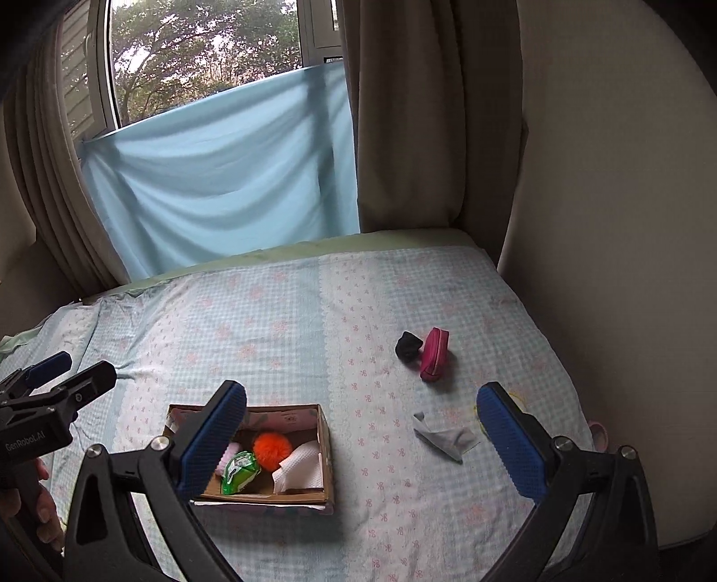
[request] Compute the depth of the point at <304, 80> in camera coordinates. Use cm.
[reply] 72.4cm
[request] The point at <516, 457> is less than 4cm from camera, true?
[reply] nope
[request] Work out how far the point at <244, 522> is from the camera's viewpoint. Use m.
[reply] 0.355m
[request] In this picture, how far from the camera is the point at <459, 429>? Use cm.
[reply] 46.0cm
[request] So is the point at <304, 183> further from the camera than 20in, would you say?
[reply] yep
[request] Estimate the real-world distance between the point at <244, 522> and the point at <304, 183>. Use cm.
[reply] 111.6cm
